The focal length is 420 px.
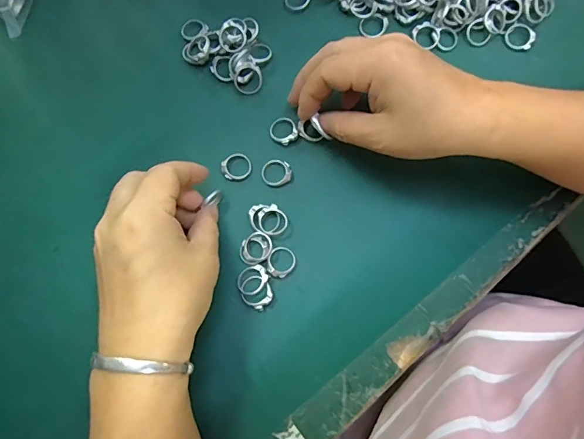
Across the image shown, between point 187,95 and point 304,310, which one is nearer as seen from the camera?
point 304,310

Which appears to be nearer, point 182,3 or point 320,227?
point 320,227

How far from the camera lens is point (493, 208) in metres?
0.302

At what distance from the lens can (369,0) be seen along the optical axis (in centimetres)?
33.6

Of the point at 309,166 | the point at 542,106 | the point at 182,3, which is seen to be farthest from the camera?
the point at 182,3

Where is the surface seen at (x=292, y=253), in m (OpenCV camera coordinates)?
(0.000, 0.024, 0.292)

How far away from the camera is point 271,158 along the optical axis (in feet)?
1.009

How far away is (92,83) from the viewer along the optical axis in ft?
1.076

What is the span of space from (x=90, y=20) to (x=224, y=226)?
20.6cm

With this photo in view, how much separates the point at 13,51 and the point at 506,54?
1.285 ft

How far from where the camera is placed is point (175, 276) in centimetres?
21.8

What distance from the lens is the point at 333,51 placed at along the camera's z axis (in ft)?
0.876

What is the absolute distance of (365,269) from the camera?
29.3 centimetres

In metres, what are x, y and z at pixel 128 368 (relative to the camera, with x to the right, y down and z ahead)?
(-0.081, 0.074, 0.206)

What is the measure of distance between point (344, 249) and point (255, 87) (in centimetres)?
14.1

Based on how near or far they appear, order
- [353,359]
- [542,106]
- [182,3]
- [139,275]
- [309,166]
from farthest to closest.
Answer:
[182,3]
[309,166]
[353,359]
[542,106]
[139,275]

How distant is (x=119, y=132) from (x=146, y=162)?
0.115 ft

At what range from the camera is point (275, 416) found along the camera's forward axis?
0.887 feet

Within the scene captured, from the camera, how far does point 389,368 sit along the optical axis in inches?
10.77

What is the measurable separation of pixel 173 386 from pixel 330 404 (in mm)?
107

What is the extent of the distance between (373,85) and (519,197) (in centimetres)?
14.6

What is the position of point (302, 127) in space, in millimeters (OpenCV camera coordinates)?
(8, -68, 310)

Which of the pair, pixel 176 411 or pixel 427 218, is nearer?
pixel 176 411
